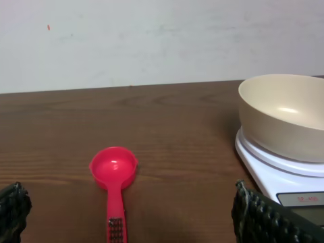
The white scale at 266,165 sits 273 mm from the gripper's fingertips.
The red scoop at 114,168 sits 239 mm from the gripper's fingertips.
